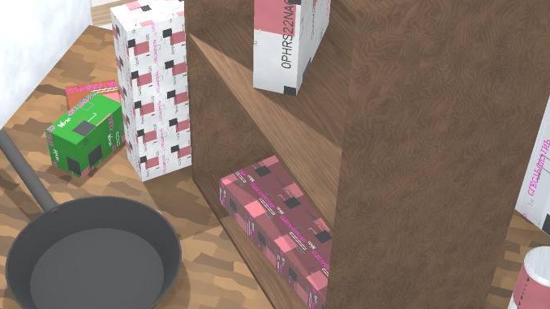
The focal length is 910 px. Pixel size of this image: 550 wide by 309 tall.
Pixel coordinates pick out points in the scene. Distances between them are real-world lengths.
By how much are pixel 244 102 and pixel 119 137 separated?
0.410 metres

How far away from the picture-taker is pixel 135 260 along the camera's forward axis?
128.4 centimetres

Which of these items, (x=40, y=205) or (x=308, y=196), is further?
(x=40, y=205)

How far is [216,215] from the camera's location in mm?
1352

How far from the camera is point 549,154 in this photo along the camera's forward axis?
4.194 feet

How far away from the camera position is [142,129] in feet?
4.381

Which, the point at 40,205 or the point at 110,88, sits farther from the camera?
the point at 110,88

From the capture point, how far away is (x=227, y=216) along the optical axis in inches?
52.93

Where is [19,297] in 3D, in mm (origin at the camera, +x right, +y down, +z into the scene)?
(-340, 190, 1191)

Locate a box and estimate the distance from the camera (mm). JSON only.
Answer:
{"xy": [86, 135], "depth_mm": 1371}

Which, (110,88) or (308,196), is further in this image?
(110,88)

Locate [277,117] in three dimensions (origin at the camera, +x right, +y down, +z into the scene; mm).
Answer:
(2, -45, 1090)

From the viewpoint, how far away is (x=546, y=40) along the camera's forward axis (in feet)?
2.981

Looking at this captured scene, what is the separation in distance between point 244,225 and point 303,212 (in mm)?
92

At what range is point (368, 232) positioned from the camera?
38.55 inches

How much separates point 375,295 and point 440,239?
10.0 centimetres

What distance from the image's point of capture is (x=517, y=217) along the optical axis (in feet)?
4.504

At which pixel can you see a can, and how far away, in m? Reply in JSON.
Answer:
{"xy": [541, 293], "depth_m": 1.141}

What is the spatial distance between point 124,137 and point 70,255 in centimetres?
25.4

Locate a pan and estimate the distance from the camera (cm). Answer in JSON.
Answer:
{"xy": [88, 258], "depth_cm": 128.4}
